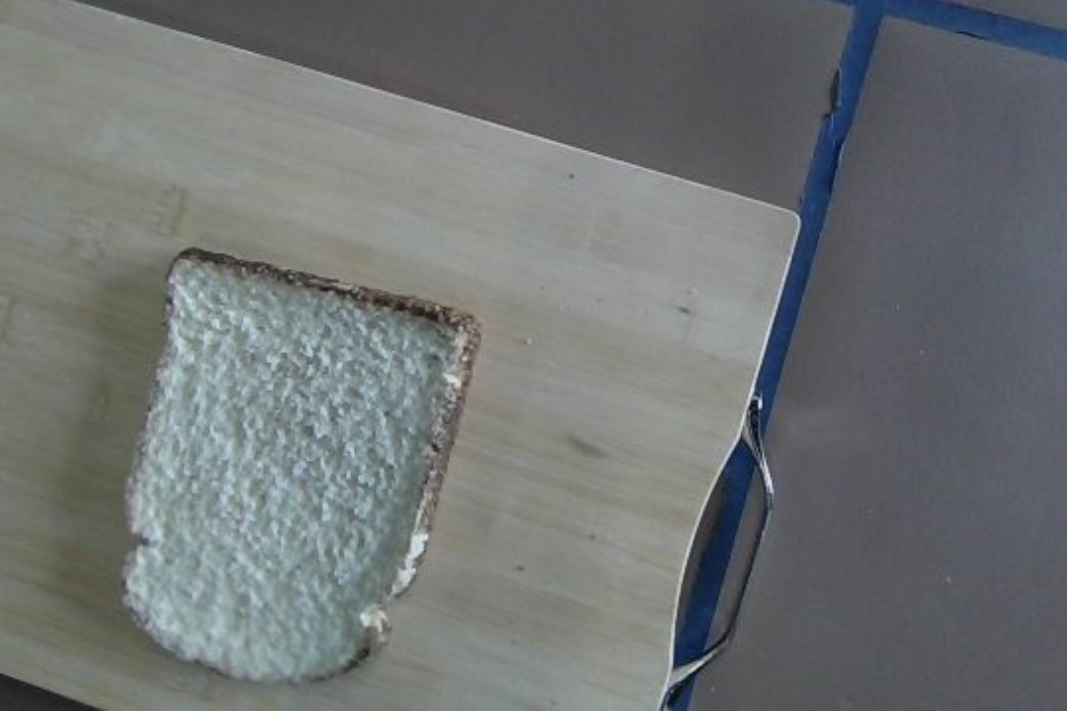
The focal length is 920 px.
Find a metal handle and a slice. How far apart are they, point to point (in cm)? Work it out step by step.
Metal handle: pixel (751, 434), depth ~ 32.9 cm
Slice: pixel (301, 418), depth ~ 32.7 cm
Gap in the image plane ~ 16.1 cm
Depth gap = 32.9 - 32.7 = 0.2 cm
Total distance = sqrt(gap in the image plane**2 + depth gap**2) = sqrt(16.1**2 + 0.2**2) = 16.1 cm
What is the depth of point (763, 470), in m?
0.329
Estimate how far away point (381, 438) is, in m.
0.323
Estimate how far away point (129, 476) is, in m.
0.331
